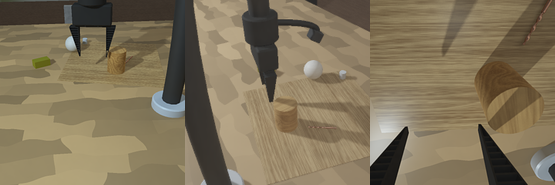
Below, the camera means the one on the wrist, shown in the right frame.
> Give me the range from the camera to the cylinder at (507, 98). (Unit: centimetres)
The cylinder at (507, 98) sits about 13.9 centimetres away.
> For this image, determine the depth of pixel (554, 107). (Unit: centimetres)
24.3 centimetres, roughly.
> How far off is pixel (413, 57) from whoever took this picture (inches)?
Roughly 7.2 inches from the viewpoint.
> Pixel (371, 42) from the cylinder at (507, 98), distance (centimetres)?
roughly 15.9 centimetres
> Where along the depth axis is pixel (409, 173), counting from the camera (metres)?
Somewhere near 0.293 metres.
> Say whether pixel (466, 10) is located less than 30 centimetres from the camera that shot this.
yes
